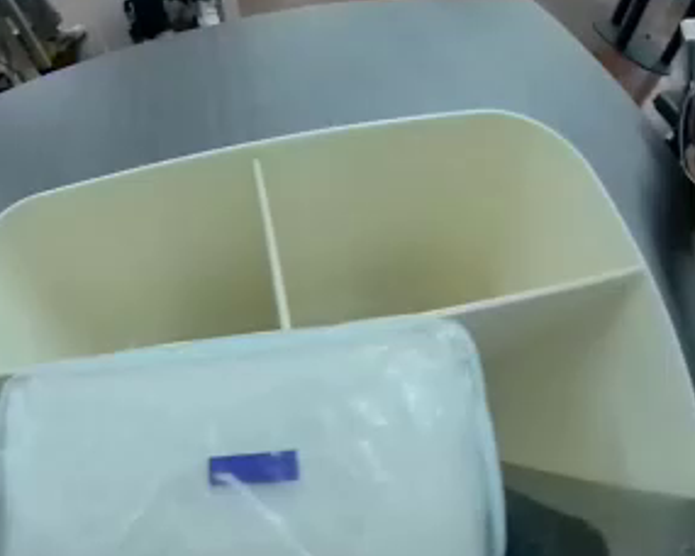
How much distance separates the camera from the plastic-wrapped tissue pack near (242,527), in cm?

5.8 centimeters.

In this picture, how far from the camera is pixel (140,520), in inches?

2.1 inches.

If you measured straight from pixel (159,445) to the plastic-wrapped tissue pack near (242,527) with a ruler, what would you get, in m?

0.022 meters.

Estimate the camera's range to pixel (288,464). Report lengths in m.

0.065 meters.

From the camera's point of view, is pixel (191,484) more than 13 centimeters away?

Nope.

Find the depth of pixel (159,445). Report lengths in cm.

6.1 centimeters.

